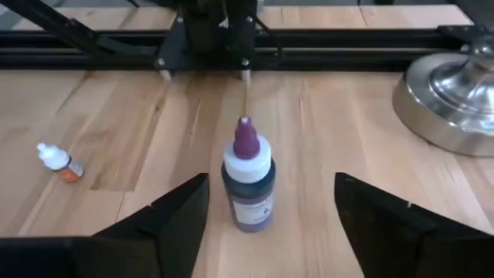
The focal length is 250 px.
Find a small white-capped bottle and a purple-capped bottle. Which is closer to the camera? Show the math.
Small white-capped bottle: pixel (57, 161), depth ~ 21.9 cm
Purple-capped bottle: pixel (248, 167), depth ~ 14.0 cm
Comparison: 14.0 < 21.9
Closer to the camera: purple-capped bottle
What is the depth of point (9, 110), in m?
0.32
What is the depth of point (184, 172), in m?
0.25
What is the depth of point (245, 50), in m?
0.32
